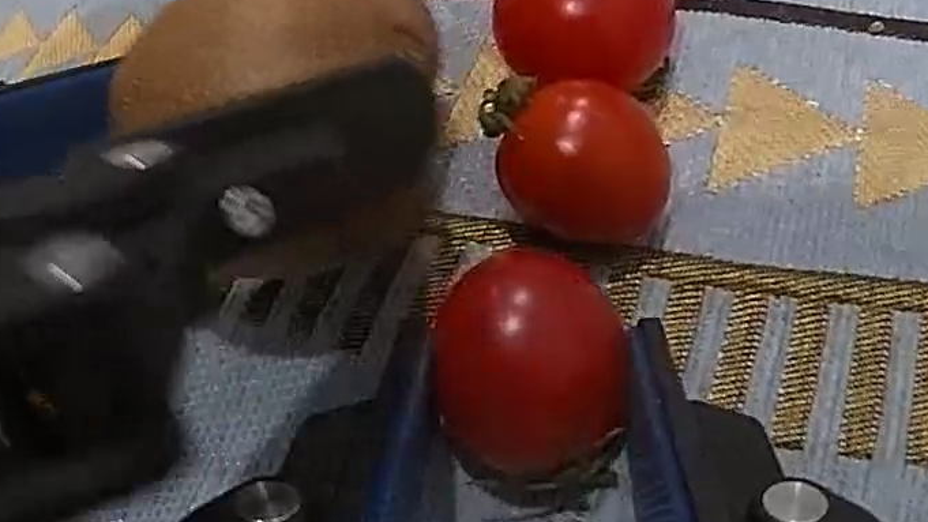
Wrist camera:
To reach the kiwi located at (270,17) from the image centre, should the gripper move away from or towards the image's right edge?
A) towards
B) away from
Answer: B)
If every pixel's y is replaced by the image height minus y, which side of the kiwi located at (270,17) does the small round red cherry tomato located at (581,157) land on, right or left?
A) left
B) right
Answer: B)
